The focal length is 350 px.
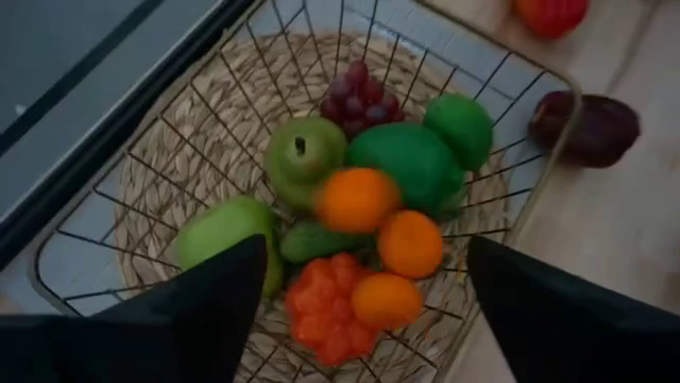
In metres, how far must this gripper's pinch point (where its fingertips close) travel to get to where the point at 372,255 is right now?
0.179

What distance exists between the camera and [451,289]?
11.95 inches

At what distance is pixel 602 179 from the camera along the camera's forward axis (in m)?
0.346

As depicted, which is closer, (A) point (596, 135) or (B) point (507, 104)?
(A) point (596, 135)

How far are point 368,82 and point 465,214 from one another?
0.496 ft

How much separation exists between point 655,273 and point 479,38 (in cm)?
29.6

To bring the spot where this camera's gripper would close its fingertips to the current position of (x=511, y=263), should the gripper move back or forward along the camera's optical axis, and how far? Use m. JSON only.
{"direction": "back", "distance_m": 0.024}

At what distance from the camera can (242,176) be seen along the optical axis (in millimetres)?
331

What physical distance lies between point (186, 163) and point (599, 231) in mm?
408

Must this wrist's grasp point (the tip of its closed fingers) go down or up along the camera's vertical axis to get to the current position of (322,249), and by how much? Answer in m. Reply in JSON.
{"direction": "down", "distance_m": 0.023}

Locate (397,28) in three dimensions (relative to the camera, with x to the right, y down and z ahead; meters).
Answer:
(0.064, -0.192, 0.395)

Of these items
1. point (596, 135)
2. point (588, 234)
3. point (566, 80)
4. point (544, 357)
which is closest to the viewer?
point (544, 357)

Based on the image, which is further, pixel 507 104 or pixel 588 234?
pixel 507 104

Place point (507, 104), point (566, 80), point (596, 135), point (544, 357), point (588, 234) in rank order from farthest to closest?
1. point (507, 104)
2. point (588, 234)
3. point (596, 135)
4. point (566, 80)
5. point (544, 357)

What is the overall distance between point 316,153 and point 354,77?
10.4 cm

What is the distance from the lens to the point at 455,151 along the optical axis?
258 millimetres

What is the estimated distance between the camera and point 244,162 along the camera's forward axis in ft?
1.100

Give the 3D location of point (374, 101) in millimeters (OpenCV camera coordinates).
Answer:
(28, -80, 298)

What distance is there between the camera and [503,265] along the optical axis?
89 millimetres

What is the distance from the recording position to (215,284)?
0.072 m

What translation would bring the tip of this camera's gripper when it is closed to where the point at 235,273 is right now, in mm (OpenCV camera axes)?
(-35, 0, -29)

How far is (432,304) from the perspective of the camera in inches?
11.81

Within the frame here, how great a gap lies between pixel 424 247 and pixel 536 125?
0.203 m

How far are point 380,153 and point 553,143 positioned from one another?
19.2cm

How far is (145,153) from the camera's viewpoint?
33.5 cm

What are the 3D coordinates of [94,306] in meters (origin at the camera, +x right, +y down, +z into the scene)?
(-0.221, 0.100, 0.303)
